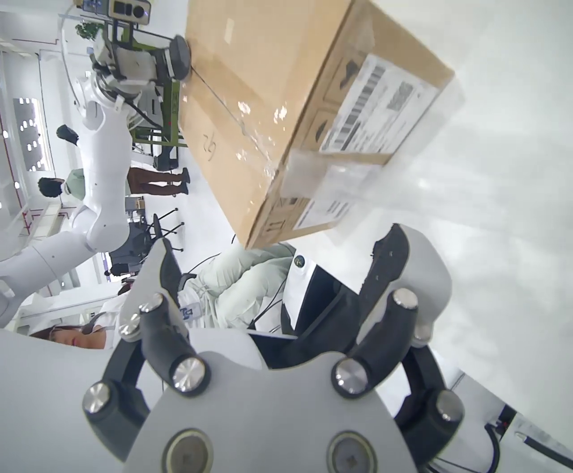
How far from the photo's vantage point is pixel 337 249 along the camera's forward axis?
0.35m

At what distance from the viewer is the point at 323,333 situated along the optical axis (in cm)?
70.8

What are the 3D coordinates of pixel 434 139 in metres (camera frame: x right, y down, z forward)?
(0.169, -0.095, 0.216)

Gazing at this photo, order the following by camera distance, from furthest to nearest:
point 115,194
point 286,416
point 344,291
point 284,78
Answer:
point 344,291
point 115,194
point 284,78
point 286,416

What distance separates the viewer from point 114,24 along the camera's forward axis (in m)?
0.29

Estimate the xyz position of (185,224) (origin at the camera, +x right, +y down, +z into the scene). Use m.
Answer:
(-1.461, -0.069, 3.367)

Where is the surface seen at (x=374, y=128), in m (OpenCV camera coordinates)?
(0.092, -0.095, 0.196)

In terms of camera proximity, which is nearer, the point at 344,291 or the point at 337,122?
the point at 337,122

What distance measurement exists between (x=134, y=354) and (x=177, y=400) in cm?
3.6

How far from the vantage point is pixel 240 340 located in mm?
437

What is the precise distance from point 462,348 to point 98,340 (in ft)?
3.52

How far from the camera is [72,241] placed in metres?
0.46

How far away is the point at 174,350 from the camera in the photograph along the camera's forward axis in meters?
0.06

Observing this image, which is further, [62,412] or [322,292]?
[322,292]

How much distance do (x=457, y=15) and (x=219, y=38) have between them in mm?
243

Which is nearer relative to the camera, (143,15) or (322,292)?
(143,15)

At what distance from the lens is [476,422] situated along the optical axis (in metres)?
0.64

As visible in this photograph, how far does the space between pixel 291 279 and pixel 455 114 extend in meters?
0.74

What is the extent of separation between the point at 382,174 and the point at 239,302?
0.80m

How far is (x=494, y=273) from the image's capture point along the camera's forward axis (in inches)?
7.52

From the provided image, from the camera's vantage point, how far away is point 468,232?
0.673 ft

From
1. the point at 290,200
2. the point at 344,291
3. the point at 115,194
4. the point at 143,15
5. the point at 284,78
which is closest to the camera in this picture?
the point at 284,78

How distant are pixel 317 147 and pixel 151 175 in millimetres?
3244
